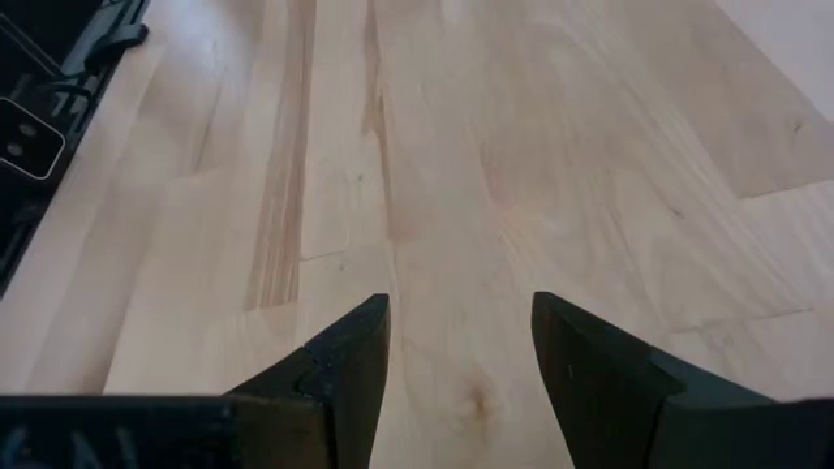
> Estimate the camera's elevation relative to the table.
6.1 inches
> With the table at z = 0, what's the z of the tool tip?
2.1 inches
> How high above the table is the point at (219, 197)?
0.0 inches
